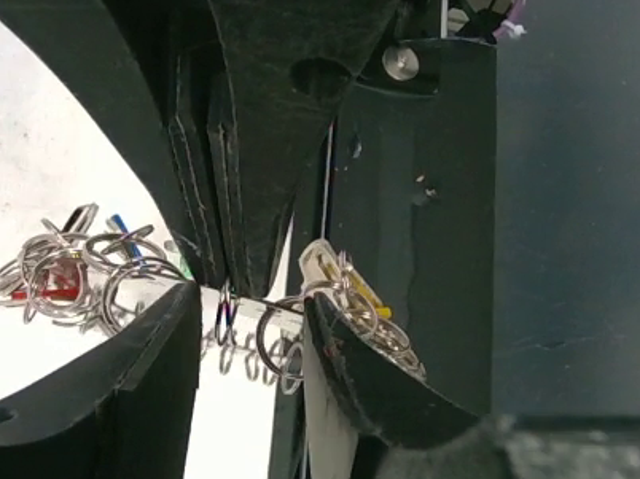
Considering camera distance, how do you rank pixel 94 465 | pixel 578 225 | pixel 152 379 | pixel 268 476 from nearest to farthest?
pixel 94 465
pixel 152 379
pixel 268 476
pixel 578 225

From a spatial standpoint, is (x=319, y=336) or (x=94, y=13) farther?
(x=319, y=336)

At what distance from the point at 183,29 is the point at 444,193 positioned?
0.424 meters

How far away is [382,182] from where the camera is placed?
1.575 feet

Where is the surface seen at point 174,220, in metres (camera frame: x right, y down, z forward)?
(-0.028, -0.004, 0.118)

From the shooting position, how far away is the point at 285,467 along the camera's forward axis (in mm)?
417

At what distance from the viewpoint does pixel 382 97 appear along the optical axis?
49.5 centimetres

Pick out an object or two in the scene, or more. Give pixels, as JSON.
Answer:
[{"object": "red key", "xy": [53, 285]}, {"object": "coil", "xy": [260, 339]}, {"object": "blue key", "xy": [128, 234]}]

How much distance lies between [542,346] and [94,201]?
347mm

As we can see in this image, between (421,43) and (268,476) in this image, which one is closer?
(268,476)

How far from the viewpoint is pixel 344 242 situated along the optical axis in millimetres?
462

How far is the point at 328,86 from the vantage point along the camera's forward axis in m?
0.074

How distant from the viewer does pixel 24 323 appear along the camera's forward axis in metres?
0.385

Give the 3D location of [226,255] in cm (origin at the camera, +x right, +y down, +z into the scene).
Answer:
(-1.9, 0.3, 12.9)

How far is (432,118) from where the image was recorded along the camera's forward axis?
50.3 cm

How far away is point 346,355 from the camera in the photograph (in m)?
0.102

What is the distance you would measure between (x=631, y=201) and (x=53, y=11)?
555 mm
